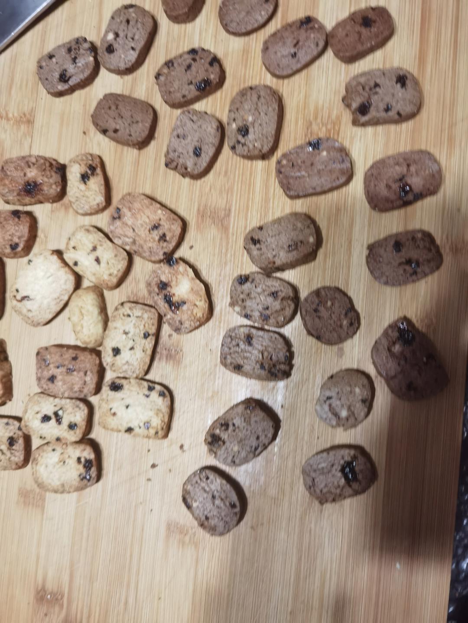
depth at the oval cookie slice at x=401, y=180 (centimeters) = 38.1
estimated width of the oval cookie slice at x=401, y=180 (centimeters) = 2.9
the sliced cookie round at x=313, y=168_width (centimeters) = 3.0
